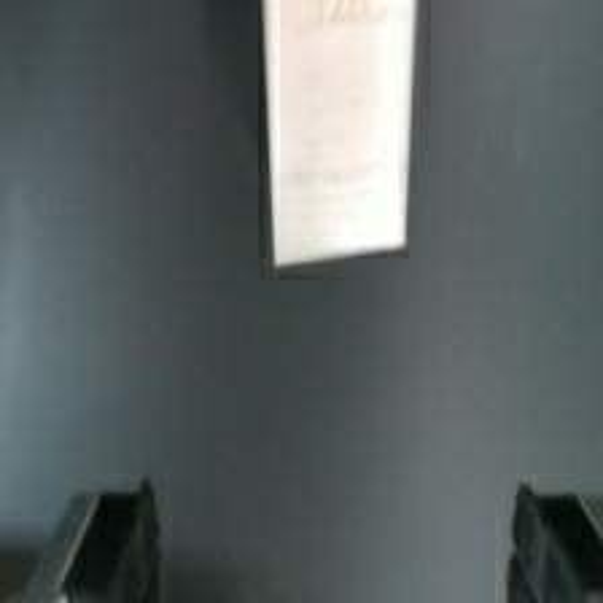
Input: Which one is more in the foreground, pixel (378, 496) or pixel (370, 179)? Tell me briefly.
Output: Looks like pixel (370, 179).
Input: Tell me how far it is between pixel (437, 437) and pixel (370, 179). No need to be exact. Tell me briefly.
Output: Roughly 3 in in a straight line.
Input: Who's closer to the camera, pixel (154, 316) or pixel (437, 437)? Tell me briefly.
Output: pixel (154, 316)
Input: What's the depth to pixel (63, 173)? No need to be exact. Tell me briefly.
Output: 5 in.
Input: Distance of pixel (216, 507) from camera < 10 in? Reply YES or NO.
Output: YES
Input: Give me the range from the camera to pixel (20, 453). No need to be exact. Tell me briefly.
Output: Roughly 5 in from the viewpoint.
